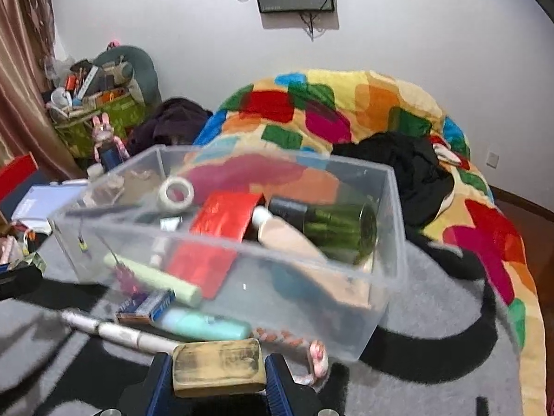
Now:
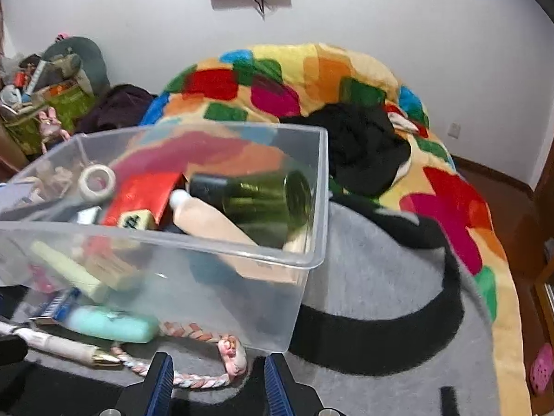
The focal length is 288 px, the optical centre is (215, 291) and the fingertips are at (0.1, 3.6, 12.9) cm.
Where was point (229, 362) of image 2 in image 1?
[318, 364]
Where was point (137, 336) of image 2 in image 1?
[235, 338]
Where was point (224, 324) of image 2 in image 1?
[305, 333]
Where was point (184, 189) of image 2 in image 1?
[264, 209]
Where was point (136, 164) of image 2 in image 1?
[210, 180]
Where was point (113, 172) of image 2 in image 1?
[192, 186]
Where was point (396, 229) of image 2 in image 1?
[444, 260]
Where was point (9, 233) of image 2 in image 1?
[96, 232]
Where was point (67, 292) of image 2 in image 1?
[163, 294]
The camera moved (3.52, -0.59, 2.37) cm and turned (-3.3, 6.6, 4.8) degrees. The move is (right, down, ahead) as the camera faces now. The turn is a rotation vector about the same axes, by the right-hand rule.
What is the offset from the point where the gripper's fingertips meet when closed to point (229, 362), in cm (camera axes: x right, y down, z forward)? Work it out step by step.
In image 1: (318, 364)
Lens distortion: too large to triangulate
Estimated depth ≈ 13.4 cm
Right of the camera = (x − centre x) × depth ÷ focal length = (229 − 215) × 13.4 ÷ 288 = 0.7 cm
Down from the camera = (y − centre y) × depth ÷ focal length = (362 − 291) × 13.4 ÷ 288 = 3.3 cm
From the fingertips = (right, down, depth) − fingertips = (0.7, 3.3, 13.4) − (0.1, 3.6, 12.9) = (0.6, -0.3, 0.5) cm
Between the fingers? maybe
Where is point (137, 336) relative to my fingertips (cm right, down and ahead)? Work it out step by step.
In image 1: (235, 338)
Lens distortion: small
Corrected for the turn = (235, 338) rotated by (3.3, -6.6, -4.8) degrees = (205, 321)
Parallax in x = 205 − 137 = 68 px
Pixels from centre = 205 − 215 = -10 px
Depth = (focal length × move right − pixels from centre × move ahead) ÷ parallax = (288 × 3.52 − (-10) × 2.37) ÷ 68 = (1013.76 − (-23.7)) ÷ 68 = 1037.46 ÷ 68 = 15.3 cm
Right of the camera = (x − centre x) × depth ÷ focal length = (137 − 215) × 15.3 ÷ 288 = -4.1 cm
Down from the camera = (y − centre y) × depth ÷ focal length = (336 − 291) × 15.3 ÷ 288 = 2.4 cm
From the fingertips = (right, down, depth) − fingertips = (-4.1, 2.4, 15.3) − (0.1, 3.6, 12.9) = (-4.2, -1.2, 2.4) cm
Between the fingers? no
